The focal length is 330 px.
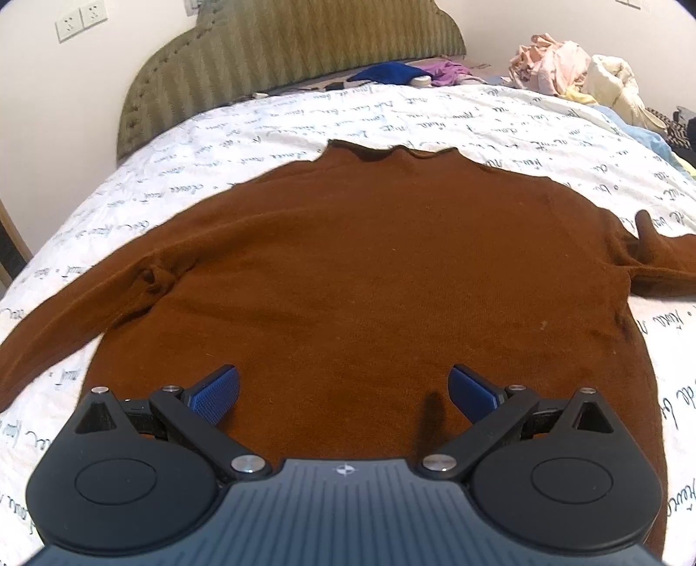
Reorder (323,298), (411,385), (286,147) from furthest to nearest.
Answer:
1. (286,147)
2. (323,298)
3. (411,385)

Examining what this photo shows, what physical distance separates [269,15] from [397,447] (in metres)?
1.333

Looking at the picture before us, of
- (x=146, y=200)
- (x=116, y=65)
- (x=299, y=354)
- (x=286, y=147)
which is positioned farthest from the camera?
(x=116, y=65)

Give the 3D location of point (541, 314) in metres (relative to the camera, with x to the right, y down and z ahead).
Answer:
(0.132, 0.017, 0.189)

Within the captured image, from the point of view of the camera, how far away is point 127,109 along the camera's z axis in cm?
74.0

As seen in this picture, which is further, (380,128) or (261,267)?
(380,128)

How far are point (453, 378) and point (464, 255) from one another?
0.428 ft

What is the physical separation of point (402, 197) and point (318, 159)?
13.3 centimetres

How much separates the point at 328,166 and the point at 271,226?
0.130 metres

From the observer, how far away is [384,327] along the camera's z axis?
19.9cm

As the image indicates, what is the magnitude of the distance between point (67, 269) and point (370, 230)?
0.353 meters

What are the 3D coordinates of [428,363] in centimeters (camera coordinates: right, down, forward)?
(4.7, 4.2, 17.7)

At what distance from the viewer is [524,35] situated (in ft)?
4.389

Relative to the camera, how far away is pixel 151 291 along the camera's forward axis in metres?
0.234

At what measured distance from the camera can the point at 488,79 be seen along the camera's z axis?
3.484 ft

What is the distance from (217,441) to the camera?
0.219 feet

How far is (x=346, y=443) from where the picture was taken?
149mm

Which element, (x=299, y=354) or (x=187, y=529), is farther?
(x=299, y=354)

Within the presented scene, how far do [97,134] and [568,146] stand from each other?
1220 millimetres

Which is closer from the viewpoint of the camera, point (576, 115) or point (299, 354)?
point (299, 354)

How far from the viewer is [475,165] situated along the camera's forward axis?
0.344 meters

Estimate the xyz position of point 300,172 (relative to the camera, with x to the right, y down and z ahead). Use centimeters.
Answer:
(-5.1, -13.5, 36.1)

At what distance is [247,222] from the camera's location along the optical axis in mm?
278
